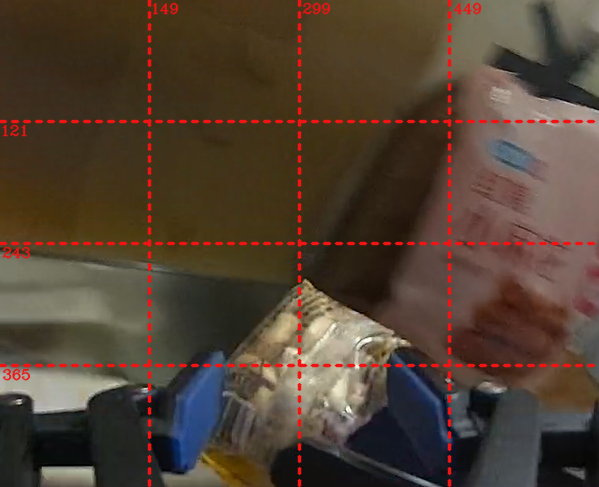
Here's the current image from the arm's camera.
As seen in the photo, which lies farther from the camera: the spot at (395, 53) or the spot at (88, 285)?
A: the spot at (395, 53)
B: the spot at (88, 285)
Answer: A
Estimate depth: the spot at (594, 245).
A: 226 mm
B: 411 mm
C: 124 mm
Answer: B
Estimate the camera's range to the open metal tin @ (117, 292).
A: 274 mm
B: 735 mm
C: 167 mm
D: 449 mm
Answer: A
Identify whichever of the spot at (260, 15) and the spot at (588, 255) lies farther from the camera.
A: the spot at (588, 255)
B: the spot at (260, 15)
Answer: A
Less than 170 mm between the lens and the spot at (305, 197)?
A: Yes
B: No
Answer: B
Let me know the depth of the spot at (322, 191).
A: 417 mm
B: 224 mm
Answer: A
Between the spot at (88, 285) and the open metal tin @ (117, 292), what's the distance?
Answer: 15 mm.
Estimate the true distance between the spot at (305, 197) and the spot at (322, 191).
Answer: 13 mm.
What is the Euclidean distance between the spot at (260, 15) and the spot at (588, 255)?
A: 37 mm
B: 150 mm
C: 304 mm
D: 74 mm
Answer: C
